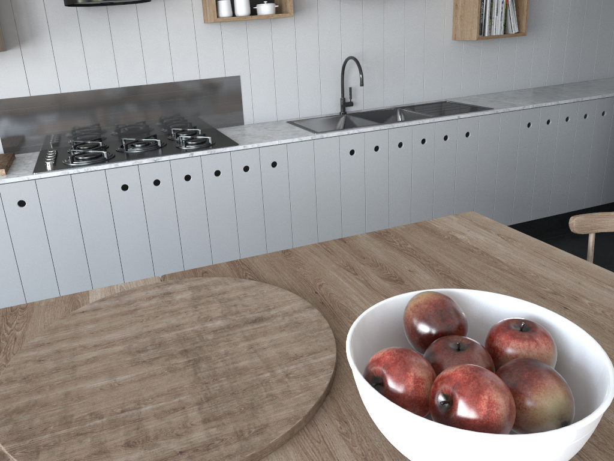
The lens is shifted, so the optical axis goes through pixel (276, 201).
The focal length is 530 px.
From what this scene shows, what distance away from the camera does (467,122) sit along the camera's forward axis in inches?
123

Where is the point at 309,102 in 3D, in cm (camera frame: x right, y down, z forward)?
(21, -63, 336)

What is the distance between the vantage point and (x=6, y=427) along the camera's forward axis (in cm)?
80

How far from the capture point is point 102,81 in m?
2.91

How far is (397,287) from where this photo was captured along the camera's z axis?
1.17 metres

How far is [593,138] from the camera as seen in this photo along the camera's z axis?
11.5ft

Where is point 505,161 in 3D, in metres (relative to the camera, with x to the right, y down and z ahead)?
(1.43, -0.25, 3.30)

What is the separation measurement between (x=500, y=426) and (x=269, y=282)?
2.37 feet

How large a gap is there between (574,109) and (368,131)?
1.47 m

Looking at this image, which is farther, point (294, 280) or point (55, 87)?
point (55, 87)

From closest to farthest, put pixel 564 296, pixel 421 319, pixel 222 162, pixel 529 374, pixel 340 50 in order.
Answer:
pixel 529 374 → pixel 421 319 → pixel 564 296 → pixel 222 162 → pixel 340 50

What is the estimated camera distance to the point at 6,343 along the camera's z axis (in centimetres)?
106

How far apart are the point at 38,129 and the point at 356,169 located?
5.74 feet

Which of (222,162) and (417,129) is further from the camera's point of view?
(417,129)

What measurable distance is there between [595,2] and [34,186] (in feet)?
13.1

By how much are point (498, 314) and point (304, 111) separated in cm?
268

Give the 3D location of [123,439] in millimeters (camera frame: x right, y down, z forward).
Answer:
(-218, 341, 760)

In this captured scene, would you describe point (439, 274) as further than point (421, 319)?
Yes

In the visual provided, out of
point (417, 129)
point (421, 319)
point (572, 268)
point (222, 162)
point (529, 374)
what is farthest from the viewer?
point (417, 129)

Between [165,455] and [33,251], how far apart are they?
79.6 inches

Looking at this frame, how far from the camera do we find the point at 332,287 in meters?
1.19

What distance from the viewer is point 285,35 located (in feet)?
10.5

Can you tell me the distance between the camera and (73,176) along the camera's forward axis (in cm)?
246
